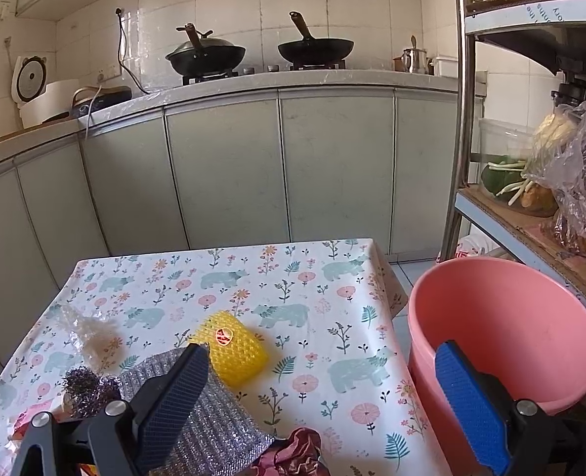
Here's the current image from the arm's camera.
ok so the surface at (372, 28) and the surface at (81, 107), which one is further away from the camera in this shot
The surface at (372, 28)
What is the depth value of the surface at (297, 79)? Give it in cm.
~89.8 cm
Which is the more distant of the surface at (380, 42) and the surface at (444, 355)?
The surface at (380, 42)
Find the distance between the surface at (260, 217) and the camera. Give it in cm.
~111.7 cm
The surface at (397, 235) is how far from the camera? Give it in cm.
~117.8 cm
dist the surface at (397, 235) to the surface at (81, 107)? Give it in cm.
~141.0 cm
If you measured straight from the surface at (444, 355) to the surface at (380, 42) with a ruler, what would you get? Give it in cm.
~167.6 cm
